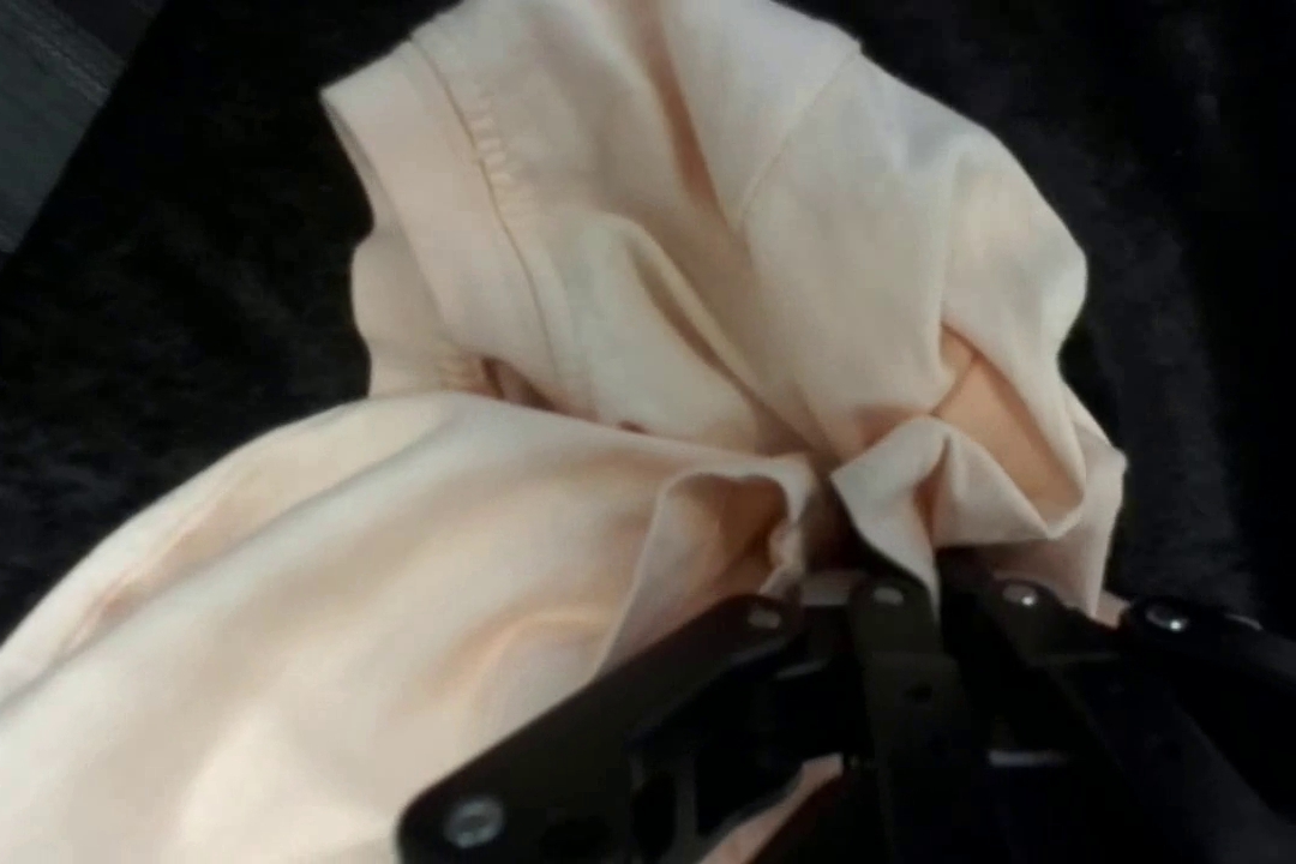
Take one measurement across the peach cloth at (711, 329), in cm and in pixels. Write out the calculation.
Physical size ≈ 17.0 cm
Edges: (95, 550), (1050, 209)
Apparent size = √((1050 - 95)² + (550 - 209)²) = 1014 px
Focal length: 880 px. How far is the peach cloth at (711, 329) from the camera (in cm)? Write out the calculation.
Depth = focal length · physical size / apparent size = 880 · 17.0 / 1014 = 14.8 cm
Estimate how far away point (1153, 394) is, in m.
0.18
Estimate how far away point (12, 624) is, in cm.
17.6
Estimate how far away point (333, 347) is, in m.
0.17
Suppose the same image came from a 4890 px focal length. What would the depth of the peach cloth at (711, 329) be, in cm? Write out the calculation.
Depth = focal length · physical size / apparent size = 4890 · 17.0 / 1014 = 82.0 cm
